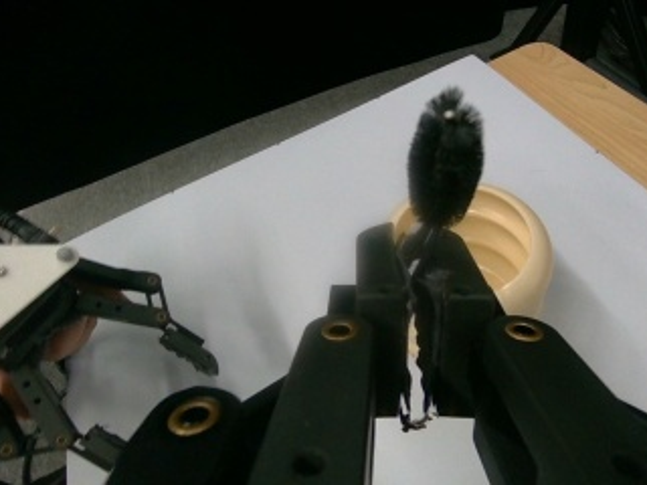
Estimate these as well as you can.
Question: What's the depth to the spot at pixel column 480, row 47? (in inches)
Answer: Estimated at 58.8 inches.

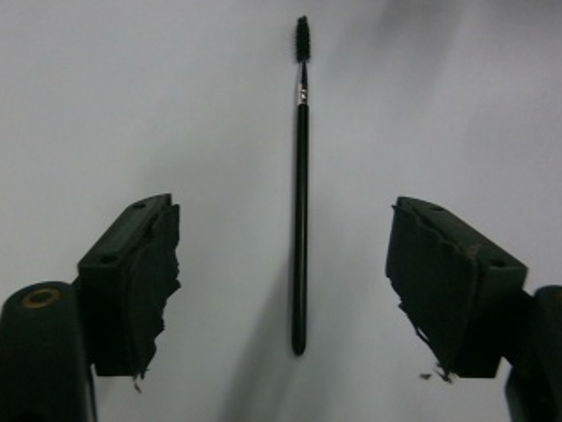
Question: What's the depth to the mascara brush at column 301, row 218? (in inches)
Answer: Estimated at 6.8 inches.

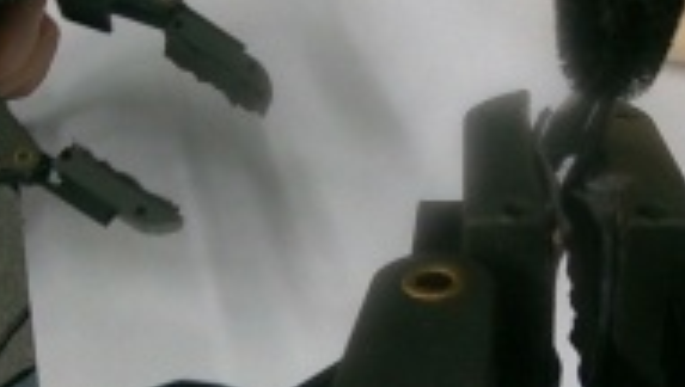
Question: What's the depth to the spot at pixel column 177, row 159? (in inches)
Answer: Estimated at 14.4 inches.

